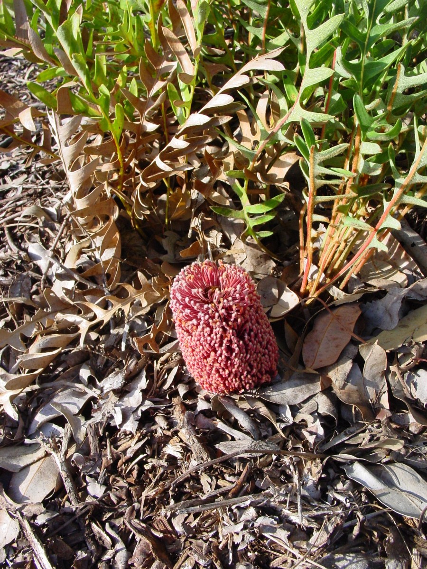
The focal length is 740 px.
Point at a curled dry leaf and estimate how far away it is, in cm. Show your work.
Location: (295, 389)
Edges: (261, 398), (329, 379)
Size in pixels = sqrt((329 - 261)^2 + (398 - 379)^2) = 71 px
Actual size: about 5.4 cm
Depth = focal length * actual size / size in pixels = 740 * 5.4 / 71 = 56.3 cm
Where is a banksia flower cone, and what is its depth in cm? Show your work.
Location: (223, 327)
Edges: (196, 262), (247, 388)
Size in pixels = sqrt((247 - 196)^2 + (388 - 262)^2) = 136 px
Actual size: about 9.6 cm
Depth = focal length * actual size / size in pixels = 740 * 9.6 / 136 = 52.2 cm
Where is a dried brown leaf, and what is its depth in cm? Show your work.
Location: (329, 335)
Edges: (307, 366), (353, 304)
Size in pixels = sqrt((353 - 307)^2 + (366 - 304)^2) = 77 px
Actual size: about 6.1 cm
Depth = focal length * actual size / size in pixels = 740 * 6.1 / 77 = 58.6 cm
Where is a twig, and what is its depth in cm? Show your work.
Location: (234, 455)
Edges: (157, 492), (326, 455)
Size in pixels = sqrt((326 - 157)^2 + (492 - 455)^2) = 173 px
Actual size: about 12.6 cm
Depth = focal length * actual size / size in pixels = 740 * 12.6 / 173 = 53.9 cm
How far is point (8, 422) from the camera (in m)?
0.60
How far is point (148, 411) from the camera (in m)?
0.59
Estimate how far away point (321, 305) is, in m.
0.60
